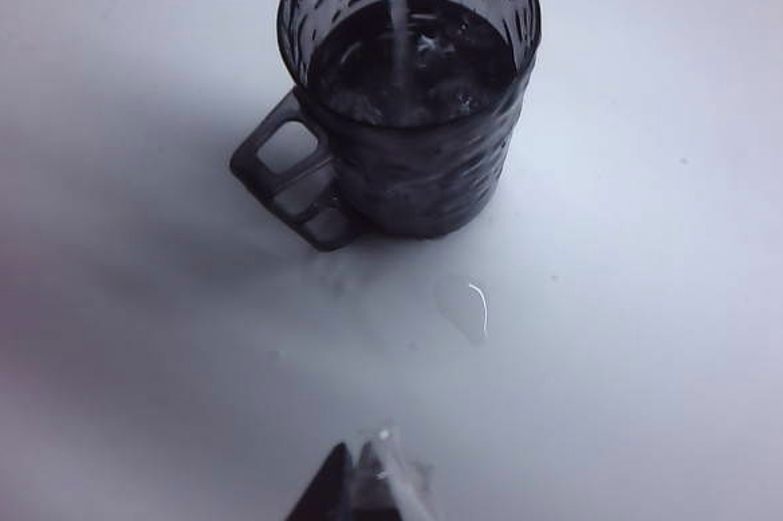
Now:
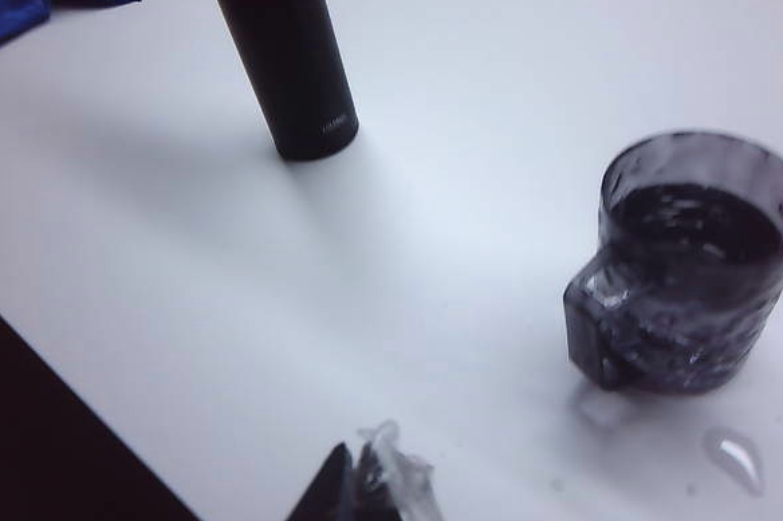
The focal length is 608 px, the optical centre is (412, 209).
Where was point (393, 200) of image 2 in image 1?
[100, 3]
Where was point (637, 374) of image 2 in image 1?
[370, 225]
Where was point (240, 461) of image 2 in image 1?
out of view
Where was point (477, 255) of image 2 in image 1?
[207, 79]
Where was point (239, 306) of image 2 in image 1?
out of view
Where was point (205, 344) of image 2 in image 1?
out of view
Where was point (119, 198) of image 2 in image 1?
out of view
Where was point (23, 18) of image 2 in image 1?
out of view
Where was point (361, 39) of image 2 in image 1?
out of view
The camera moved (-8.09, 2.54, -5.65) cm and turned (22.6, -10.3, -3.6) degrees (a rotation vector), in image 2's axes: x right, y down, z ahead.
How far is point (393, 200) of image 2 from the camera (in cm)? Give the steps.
Match in image 1: (100, 3)
Lens distortion: small
Corrected for the turn = (100, 3) rotated by (-22.6, 10.3, 3.6) degrees = (245, 242)
Disparity in x = 245 - 393 = -148 px
Pixels from centre = 245 - 412 = -167 px
Depth = (focal length * move right - pixels from centre * move ahead) / disparity = (608 * (-8.09) - (-167) * (-5.65)) / (-148) = (-4918.72 - 943.55) / (-148) = -5862.27 / (-148) = 39.6 cm
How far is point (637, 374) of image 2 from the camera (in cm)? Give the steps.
Match in image 1: (370, 225)
Lens distortion: small
Corrected for the turn = (370, 225) rotated by (-22.6, 10.3, 3.6) degrees = (473, 483)
Disparity in x = 473 - 637 = -164 px
Pixels from centre = 473 - 412 = 61 px
Depth = (focal length * move right - pixels from centre * move ahead) / disparity = (608 * (-8.09) - 61 * (-5.65)) / (-164) = (-4918.72 - (-344.65)) / (-164) = -4574.07 / (-164) = 27.9 cm
